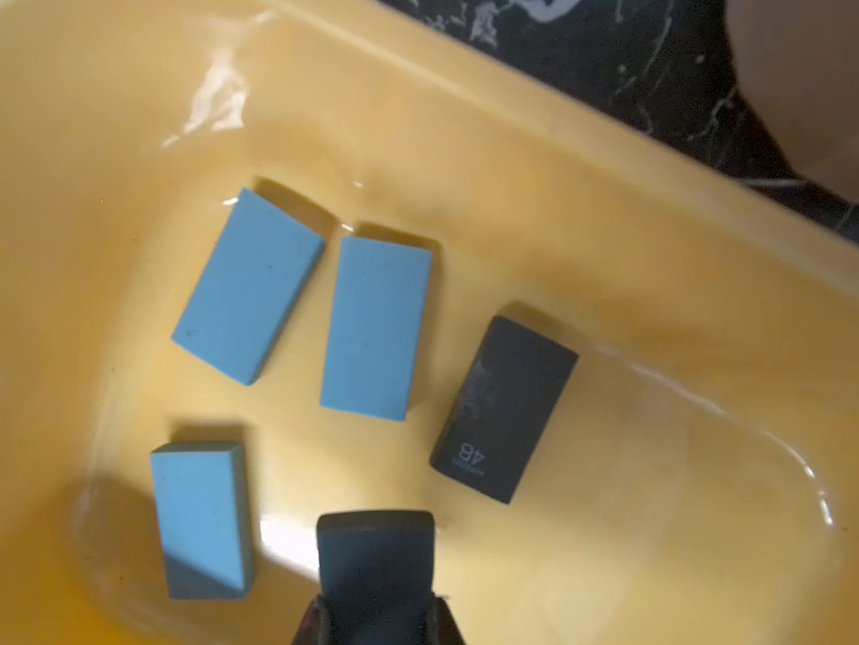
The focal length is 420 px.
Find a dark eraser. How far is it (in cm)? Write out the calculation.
Location: (520, 369)
Endpoints: (466, 484), (537, 333)
Size in the image = √((537 − 466)² + (484 − 333)²) = 167 px
True size ≈ 4.3 cm
Distance = focal length × true size / size in the image = 420 × 4.3 / 167 = 10.8 cm
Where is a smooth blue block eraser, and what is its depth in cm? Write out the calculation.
Location: (265, 254)
Endpoints: (209, 363), (286, 213)
Size in the image = √((286 − 209)² + (363 − 213)²) = 169 px
True size ≈ 4.3 cm
Distance = focal length × true size / size in the image = 420 × 4.3 / 169 = 10.7 cm
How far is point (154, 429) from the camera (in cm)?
12.6
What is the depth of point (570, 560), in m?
0.130
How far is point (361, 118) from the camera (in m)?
0.074
